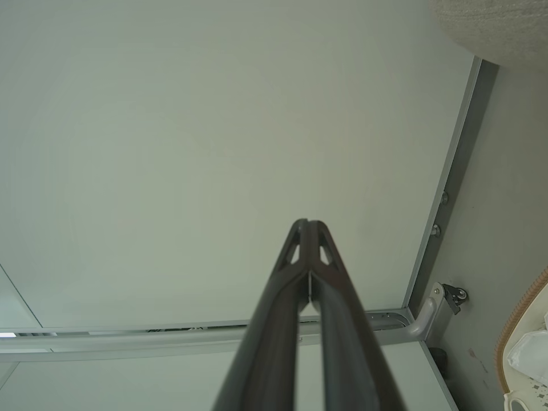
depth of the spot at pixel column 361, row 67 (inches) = 21.6
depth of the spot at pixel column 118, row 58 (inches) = 21.5
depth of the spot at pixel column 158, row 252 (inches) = 30.1
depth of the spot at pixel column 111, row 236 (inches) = 29.0
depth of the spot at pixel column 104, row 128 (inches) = 23.8
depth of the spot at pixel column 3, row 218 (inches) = 27.3
